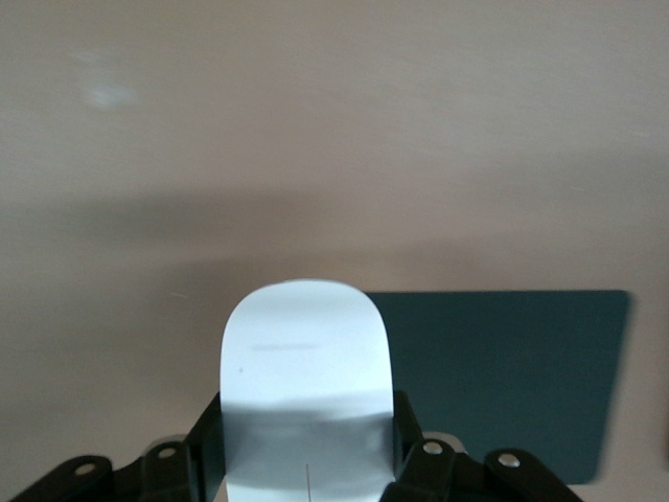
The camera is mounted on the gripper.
Input: is the spot at (482,275) closer than 510 mm to the camera
Output: yes
Input: Depth to the spot at (38,268), please. Report lengths in millimetres. Reply in plain English.
Output: Roughly 259 mm.
Input: What depth would a depth sensor at the camera report for the spot at (341,197)? Report lengths in millimetres. Reply in plain English.
Output: 257 mm from the camera.
